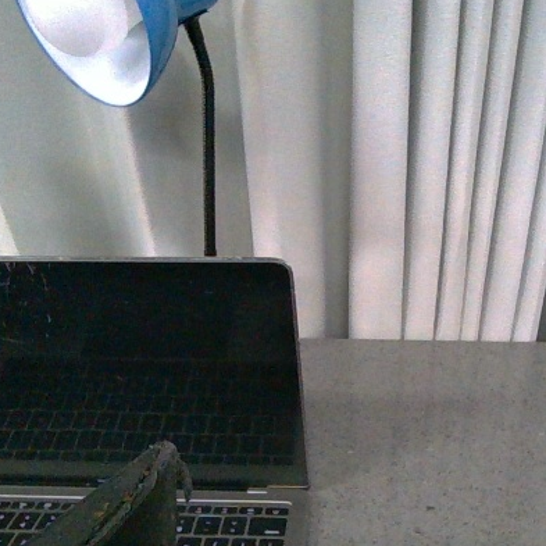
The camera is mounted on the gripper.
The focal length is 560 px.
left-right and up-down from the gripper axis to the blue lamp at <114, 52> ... left 16.0 centimetres / up 5.0 centimetres
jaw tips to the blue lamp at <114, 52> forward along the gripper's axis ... 32.1 centimetres
